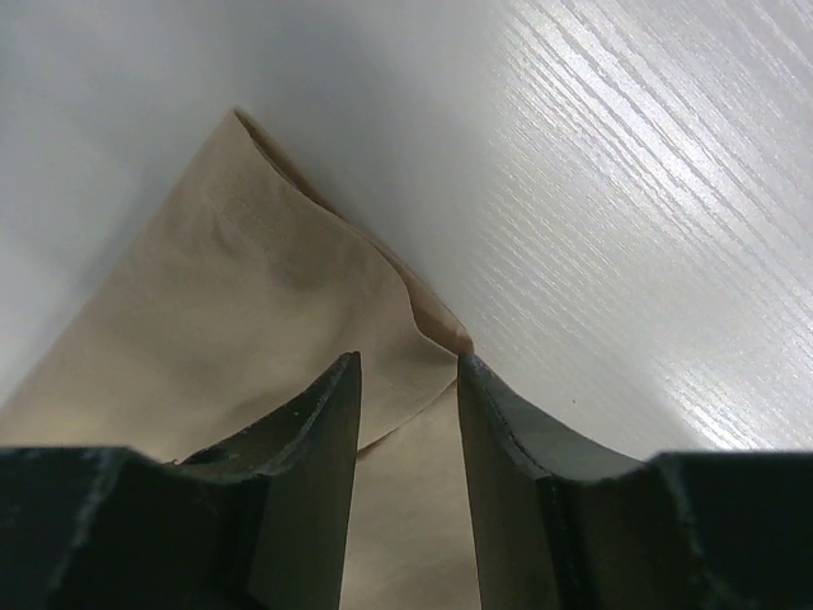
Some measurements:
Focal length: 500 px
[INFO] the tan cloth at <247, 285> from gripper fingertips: 0.063 m
